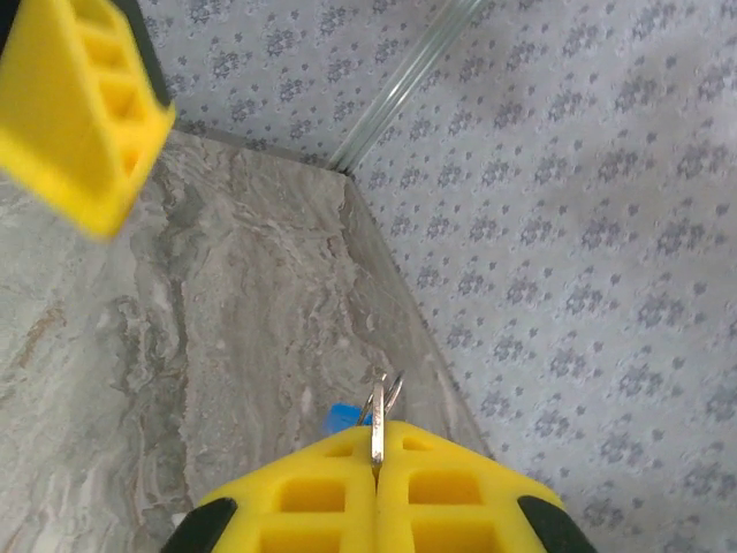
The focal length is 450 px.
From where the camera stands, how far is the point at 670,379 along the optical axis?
0.51 m

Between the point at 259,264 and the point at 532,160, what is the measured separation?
16.26 inches

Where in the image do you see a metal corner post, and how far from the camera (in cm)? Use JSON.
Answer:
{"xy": [402, 81], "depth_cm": 80.5}

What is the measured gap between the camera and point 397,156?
840 mm

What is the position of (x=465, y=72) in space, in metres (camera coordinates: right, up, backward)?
(0.158, 0.338, -0.737)

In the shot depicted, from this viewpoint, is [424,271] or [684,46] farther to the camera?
[424,271]

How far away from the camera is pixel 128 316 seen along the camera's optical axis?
44.5 cm

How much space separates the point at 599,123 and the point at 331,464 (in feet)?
2.09

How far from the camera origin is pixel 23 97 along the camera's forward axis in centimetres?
11.1

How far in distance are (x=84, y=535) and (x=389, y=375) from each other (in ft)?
1.25

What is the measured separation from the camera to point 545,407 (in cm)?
61.3

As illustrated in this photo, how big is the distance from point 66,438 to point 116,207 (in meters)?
0.34

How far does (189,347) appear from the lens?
0.47 m

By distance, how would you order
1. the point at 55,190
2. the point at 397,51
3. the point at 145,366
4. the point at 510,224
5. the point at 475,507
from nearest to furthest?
the point at 475,507
the point at 55,190
the point at 145,366
the point at 510,224
the point at 397,51

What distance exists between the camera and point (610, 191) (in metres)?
0.57

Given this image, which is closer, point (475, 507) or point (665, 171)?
point (475, 507)

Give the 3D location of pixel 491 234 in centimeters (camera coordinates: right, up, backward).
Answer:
(18.6, 6.5, -68.9)

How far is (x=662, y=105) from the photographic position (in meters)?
0.53
